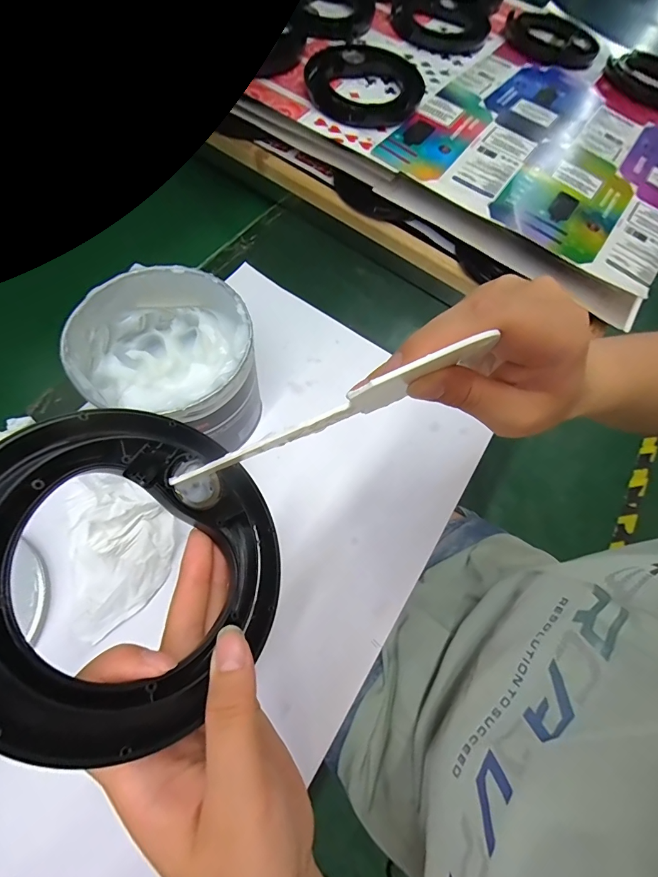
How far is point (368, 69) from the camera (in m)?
0.41
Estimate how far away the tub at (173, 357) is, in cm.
32.1
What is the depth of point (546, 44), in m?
0.50
